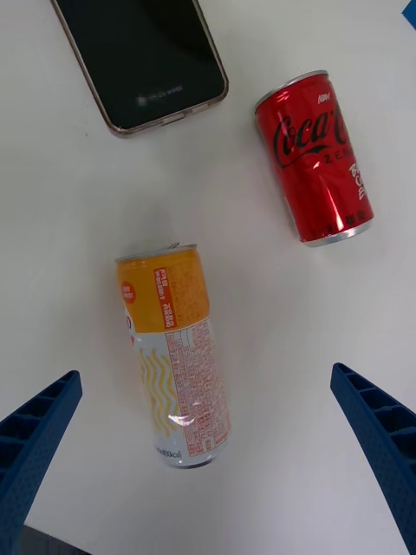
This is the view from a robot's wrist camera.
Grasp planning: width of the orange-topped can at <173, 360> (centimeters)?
4.4 cm
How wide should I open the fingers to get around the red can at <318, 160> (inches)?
2.0 in
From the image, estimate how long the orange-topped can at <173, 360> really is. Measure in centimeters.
12.8 cm
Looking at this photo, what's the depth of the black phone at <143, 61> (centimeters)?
19.4 cm
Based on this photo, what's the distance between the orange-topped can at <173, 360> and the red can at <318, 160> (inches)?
6.0 in
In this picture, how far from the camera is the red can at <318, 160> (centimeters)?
21.4 cm
